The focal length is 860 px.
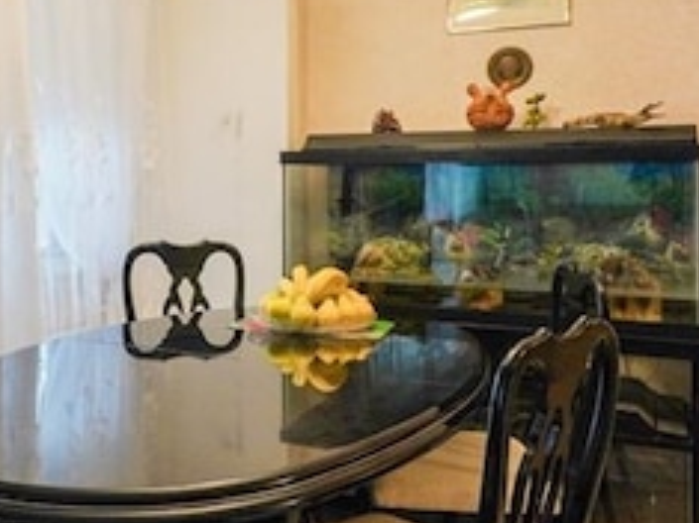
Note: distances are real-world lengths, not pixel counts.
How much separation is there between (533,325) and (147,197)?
4.92ft

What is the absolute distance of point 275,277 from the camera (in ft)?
11.8

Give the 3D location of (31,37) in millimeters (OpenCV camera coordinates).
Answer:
(-1048, -740, 2655)

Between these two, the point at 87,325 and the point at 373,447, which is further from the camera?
the point at 87,325

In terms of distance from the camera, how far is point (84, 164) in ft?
9.68

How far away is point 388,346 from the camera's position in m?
2.23

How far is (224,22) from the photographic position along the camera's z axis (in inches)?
137

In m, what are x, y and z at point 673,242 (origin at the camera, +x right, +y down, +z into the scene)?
(0.96, -0.08, 2.98)

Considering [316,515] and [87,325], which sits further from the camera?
[87,325]

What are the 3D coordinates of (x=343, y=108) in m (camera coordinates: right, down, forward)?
(-0.04, -0.65, 3.66)

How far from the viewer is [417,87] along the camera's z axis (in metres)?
3.56

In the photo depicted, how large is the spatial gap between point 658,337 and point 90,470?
6.59 feet

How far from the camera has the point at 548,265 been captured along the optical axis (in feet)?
10.3

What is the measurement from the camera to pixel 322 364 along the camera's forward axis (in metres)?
2.03

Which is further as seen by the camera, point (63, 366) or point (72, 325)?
point (72, 325)

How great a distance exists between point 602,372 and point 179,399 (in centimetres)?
74

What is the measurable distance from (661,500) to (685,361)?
447 mm

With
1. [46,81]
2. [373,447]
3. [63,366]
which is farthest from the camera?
[46,81]

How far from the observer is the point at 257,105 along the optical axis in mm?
3503

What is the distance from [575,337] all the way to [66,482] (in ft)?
2.50

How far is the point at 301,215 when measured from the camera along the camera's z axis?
332 cm

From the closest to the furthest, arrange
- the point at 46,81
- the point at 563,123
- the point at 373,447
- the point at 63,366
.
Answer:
the point at 373,447 < the point at 63,366 < the point at 46,81 < the point at 563,123

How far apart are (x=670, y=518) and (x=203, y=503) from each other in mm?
2086
